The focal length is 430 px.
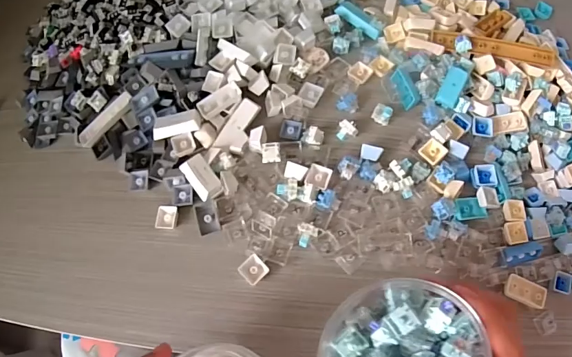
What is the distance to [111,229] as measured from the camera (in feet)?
1.124

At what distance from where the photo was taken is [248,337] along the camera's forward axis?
298 millimetres

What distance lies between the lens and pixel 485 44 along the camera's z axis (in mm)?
351

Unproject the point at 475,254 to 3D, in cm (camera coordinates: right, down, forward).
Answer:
(14.9, 5.8, 30.7)

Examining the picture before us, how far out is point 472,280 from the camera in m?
0.301

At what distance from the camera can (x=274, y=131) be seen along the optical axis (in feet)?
1.182

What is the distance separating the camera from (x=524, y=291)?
0.934 feet

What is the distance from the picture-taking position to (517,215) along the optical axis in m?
0.306

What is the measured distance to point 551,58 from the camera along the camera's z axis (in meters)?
0.328

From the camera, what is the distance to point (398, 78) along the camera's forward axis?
366 millimetres
